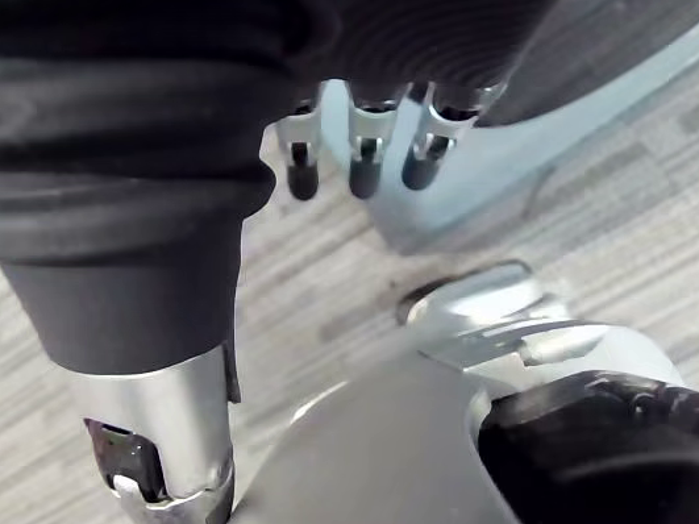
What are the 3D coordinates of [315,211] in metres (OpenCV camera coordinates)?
(-0.054, -0.079, 0.622)

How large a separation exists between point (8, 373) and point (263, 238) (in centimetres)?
60.1

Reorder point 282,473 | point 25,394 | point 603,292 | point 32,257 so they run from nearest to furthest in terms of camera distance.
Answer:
point 32,257
point 282,473
point 603,292
point 25,394

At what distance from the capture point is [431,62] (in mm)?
90

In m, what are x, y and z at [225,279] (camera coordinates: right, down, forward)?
(-0.024, 0.003, 0.076)

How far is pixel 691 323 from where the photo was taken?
1.569 ft

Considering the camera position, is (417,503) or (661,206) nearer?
(417,503)

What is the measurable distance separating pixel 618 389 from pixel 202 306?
140 millimetres

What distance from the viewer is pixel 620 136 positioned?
541 millimetres

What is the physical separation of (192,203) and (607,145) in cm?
61.1

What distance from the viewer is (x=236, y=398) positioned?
98 mm

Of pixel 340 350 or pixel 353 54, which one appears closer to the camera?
pixel 353 54

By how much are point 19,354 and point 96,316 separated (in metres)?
0.913

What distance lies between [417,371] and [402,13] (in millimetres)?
140

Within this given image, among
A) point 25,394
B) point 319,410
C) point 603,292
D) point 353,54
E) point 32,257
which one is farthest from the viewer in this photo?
point 25,394

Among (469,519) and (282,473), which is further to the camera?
(282,473)

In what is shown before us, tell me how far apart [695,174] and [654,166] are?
4.4 centimetres

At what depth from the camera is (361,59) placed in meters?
0.084

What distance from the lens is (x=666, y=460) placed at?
0.106 m

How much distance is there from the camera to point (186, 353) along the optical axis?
0.076m

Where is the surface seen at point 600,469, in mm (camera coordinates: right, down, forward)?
(69, 57, 110)

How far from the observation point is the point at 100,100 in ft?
0.154

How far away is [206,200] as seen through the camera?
6.3 centimetres
